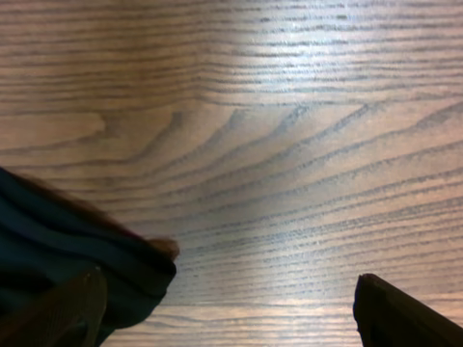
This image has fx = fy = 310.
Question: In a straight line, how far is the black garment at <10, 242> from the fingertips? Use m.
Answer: roughly 0.140 meters

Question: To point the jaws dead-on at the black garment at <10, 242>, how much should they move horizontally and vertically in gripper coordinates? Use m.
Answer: 0.120 meters to the left, then 0.035 meters down

